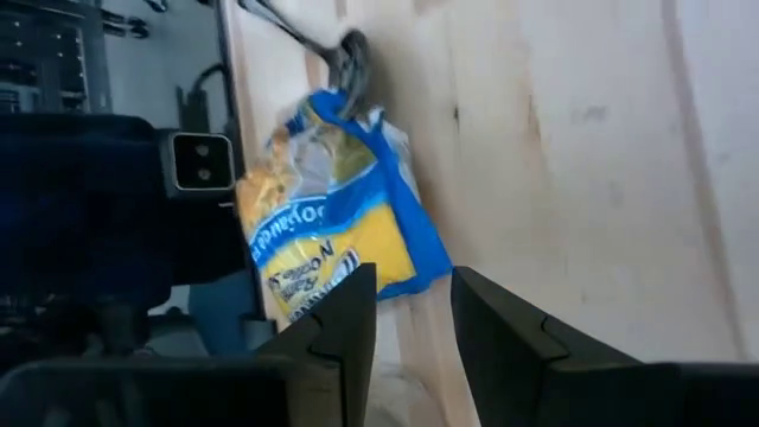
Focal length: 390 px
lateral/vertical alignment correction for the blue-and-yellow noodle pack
1.1 inches to the left and 0.1 inches up
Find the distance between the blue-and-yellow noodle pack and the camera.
~6.1 inches
